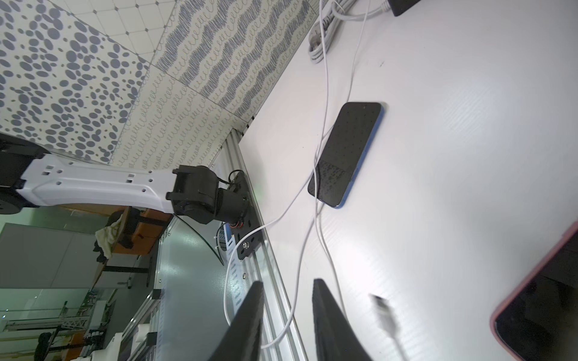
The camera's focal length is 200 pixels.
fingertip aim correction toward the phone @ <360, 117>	right 10 cm / up 3 cm
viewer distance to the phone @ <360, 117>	29 cm
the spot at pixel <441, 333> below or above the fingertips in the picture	below
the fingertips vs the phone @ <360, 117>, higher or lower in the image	lower
